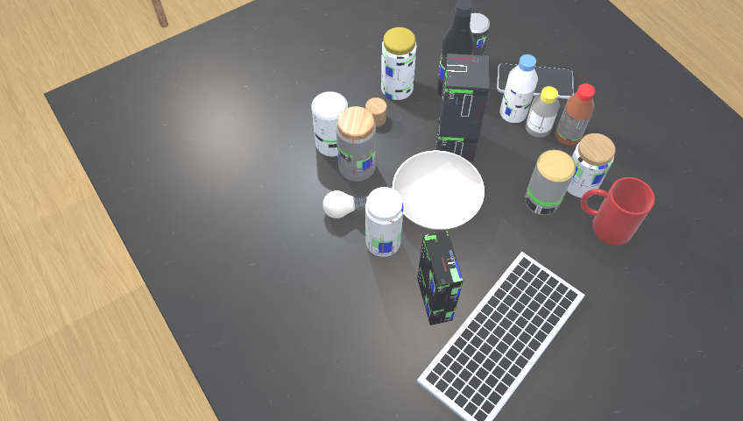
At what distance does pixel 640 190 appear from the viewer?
1223 millimetres

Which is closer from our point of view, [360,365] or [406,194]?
[360,365]

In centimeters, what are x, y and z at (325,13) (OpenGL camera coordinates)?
(-10.1, 43.3, -155.7)

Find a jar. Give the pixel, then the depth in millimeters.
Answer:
(398, 63), 1335 millimeters

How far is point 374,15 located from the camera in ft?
5.099

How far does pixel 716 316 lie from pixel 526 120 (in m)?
0.499

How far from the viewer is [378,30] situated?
1.532m

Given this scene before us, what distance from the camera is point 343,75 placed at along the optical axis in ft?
4.816

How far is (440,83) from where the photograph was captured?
141.6cm

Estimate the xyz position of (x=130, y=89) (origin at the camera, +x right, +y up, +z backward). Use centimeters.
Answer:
(-49.5, 24.7, -144.9)

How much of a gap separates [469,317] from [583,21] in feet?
2.471

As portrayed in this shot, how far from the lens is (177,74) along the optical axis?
1469 millimetres

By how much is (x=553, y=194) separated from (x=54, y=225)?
4.995ft

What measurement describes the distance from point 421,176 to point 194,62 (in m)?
0.548

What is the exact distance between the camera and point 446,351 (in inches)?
45.61

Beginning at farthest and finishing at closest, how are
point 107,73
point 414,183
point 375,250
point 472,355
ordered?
point 107,73, point 414,183, point 375,250, point 472,355

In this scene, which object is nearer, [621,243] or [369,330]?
[369,330]

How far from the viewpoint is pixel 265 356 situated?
1.168 meters
